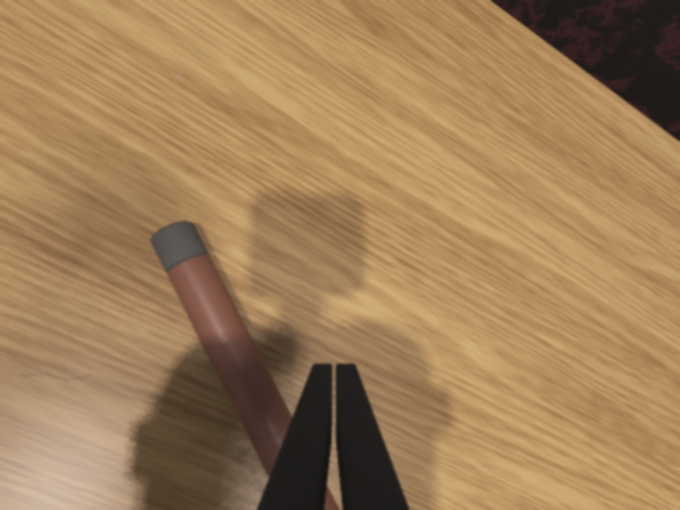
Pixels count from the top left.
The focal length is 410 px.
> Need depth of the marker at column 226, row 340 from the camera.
0.120 m.
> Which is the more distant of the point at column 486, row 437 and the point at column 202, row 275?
The point at column 486, row 437.
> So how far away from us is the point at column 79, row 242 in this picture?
0.126 m.
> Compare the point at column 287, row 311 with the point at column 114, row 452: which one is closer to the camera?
The point at column 114, row 452.
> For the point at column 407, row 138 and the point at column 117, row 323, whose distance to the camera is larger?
The point at column 407, row 138.
